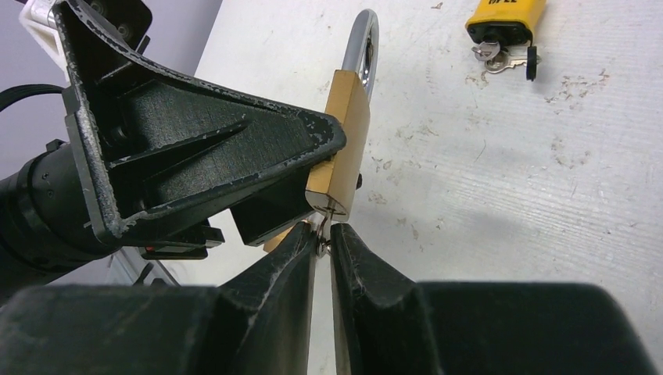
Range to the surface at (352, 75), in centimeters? Around 13.1 centimeters
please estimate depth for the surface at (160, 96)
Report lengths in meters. Around 0.132 meters
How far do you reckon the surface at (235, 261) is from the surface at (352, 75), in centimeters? Around 35.2 centimeters
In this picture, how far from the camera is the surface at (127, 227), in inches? Around 4.2 inches
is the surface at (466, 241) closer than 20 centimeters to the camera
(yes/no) No
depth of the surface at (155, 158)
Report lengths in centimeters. Around 12.0 centimeters
